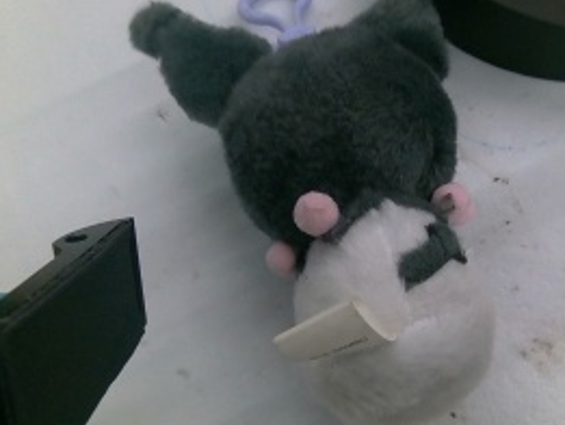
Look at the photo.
What depth does the camera see the plush toy at? Answer in a sentence.
The plush toy sits about 0.109 metres away.
Roughly how long would you say the white tag is? Tell me briefly.
0.020 metres.
From where this photo was taken, how far away is the white tag? Tell me briefly.
Maybe 0.087 metres.
need distance the white tag at (343, 330) to the plush toy at (330, 111)
Answer in a sentence.
I get 0.050 metres.
